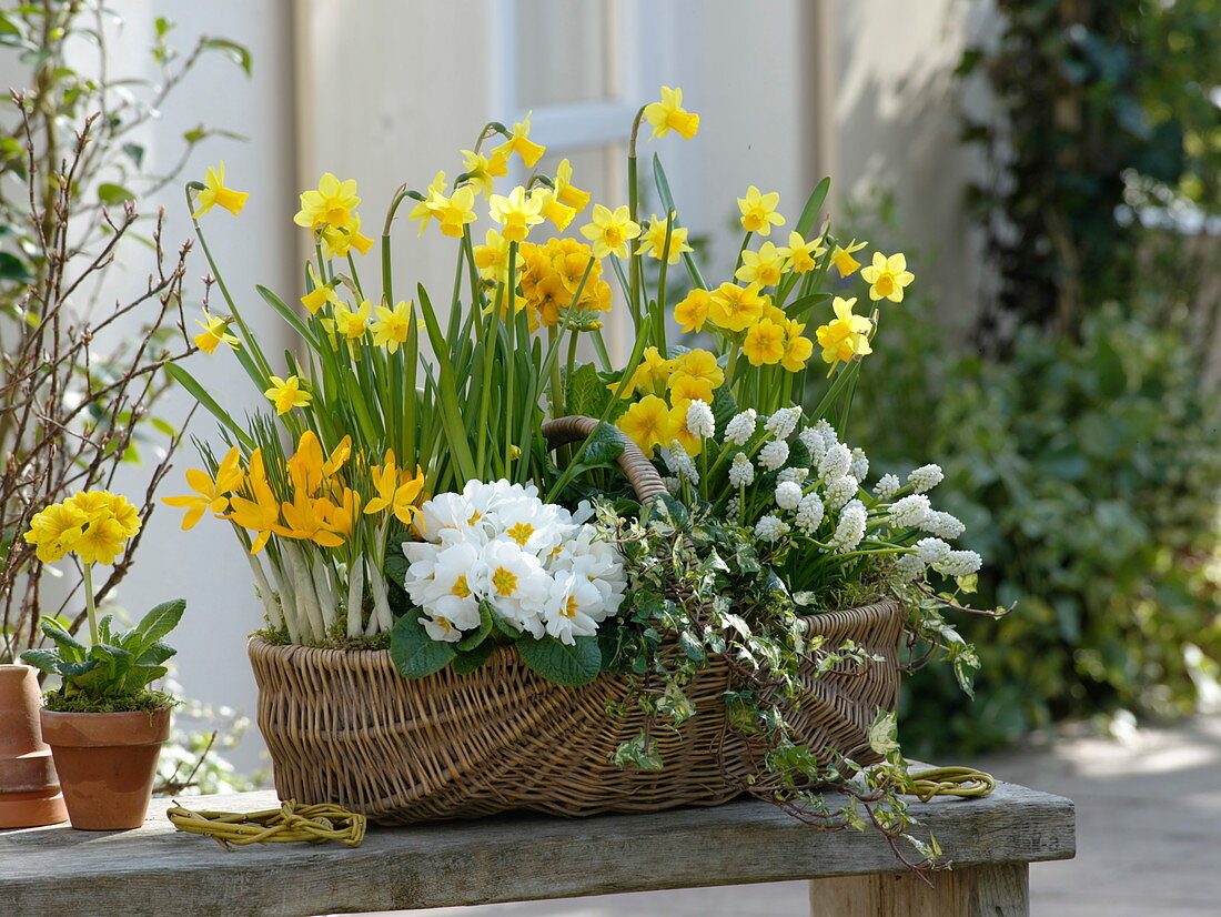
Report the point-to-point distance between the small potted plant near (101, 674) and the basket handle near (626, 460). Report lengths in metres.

~0.41 meters

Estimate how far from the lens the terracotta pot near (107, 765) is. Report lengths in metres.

Roughly 1.58 meters.

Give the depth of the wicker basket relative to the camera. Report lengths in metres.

Looks like 1.53 meters.

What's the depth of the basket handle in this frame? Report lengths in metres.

I'd estimate 1.57 meters.

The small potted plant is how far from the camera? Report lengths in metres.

About 1.59 meters from the camera.

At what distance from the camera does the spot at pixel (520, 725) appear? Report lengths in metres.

Estimated at 1.52 meters.

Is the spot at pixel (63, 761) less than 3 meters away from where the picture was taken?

yes

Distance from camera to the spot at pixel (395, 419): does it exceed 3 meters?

no

